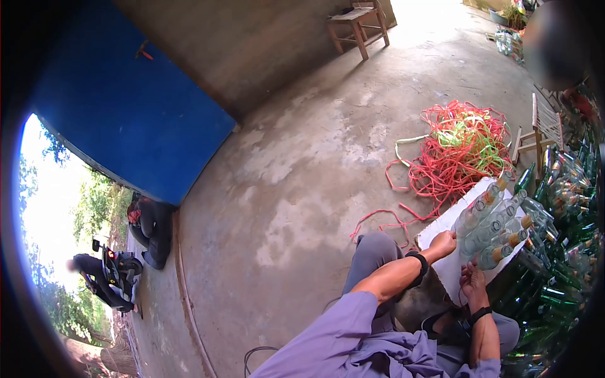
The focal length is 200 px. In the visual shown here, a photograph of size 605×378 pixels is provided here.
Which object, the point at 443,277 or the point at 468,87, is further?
the point at 468,87

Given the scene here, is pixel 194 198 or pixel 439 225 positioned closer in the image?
pixel 439 225

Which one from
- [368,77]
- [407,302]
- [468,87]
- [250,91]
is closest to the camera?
[407,302]

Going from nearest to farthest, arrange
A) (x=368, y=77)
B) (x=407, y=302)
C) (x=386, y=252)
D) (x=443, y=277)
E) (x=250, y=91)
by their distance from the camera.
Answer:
(x=386, y=252)
(x=443, y=277)
(x=407, y=302)
(x=368, y=77)
(x=250, y=91)

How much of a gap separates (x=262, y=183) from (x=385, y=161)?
82.9 centimetres

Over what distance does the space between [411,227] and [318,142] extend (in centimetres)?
80.8

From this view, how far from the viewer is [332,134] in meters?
1.266

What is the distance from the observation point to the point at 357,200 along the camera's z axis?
99.7cm

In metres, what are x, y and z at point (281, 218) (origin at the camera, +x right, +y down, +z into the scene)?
(-0.203, 0.175, 1.137)

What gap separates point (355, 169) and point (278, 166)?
553mm

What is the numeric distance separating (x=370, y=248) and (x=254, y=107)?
191.7 cm

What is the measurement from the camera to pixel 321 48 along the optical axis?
1.606m

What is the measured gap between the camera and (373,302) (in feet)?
0.989

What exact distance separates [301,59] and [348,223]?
1.687 m

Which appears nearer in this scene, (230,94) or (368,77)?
(368,77)

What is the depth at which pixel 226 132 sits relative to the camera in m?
1.720

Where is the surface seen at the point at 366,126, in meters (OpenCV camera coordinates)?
(0.329, -0.404, 1.176)

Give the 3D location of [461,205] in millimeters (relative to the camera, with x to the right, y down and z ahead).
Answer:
(551, 60, 581)

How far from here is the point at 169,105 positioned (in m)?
1.258

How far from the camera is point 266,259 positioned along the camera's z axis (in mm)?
1066

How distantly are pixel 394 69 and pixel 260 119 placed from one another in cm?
129.2

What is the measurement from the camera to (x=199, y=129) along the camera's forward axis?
58.94 inches

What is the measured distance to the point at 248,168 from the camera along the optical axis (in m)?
1.459
